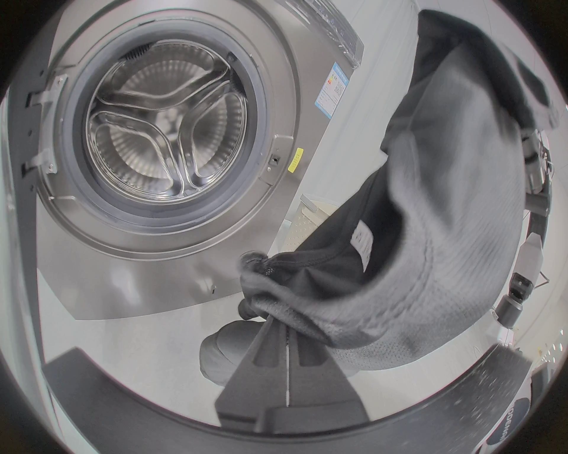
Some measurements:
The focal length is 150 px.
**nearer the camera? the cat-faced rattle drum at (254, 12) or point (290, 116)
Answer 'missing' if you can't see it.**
missing

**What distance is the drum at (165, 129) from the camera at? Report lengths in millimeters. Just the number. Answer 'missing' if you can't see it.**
330

